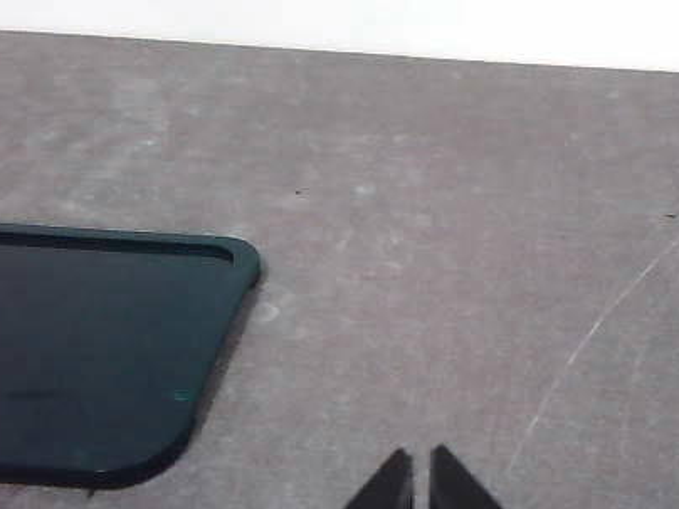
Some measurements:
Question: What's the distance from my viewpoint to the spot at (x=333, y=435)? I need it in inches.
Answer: About 11.3 in.

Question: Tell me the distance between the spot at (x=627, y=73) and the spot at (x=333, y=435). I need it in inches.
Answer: About 20.4 in.

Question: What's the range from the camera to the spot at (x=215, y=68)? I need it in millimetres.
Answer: About 658 mm.

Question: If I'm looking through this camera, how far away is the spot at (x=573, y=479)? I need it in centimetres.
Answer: About 26.5 cm.

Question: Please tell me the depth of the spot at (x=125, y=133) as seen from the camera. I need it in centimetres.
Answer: About 53.7 cm.

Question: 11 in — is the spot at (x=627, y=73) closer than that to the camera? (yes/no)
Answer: No.

